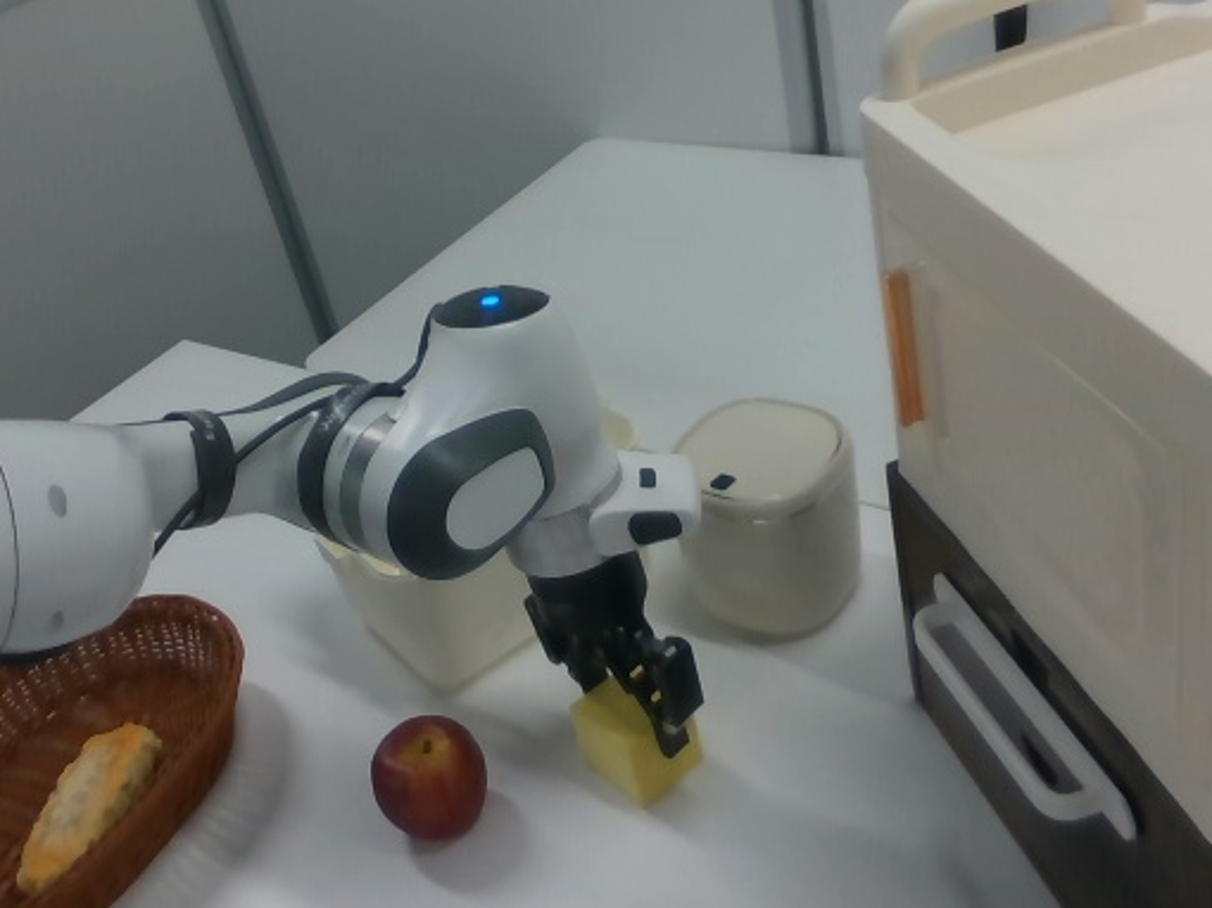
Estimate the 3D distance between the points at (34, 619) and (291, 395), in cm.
26.9
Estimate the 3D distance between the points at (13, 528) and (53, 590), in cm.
3.3
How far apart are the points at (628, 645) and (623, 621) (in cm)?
1.8
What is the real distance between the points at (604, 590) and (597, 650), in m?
0.059
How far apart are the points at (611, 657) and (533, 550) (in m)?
0.111
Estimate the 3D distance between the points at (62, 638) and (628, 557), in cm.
37.9
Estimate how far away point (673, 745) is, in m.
0.977
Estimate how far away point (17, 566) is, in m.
0.628
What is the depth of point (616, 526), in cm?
88.3
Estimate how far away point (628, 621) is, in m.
0.931
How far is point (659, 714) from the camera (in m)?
0.955
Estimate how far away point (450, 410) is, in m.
0.803
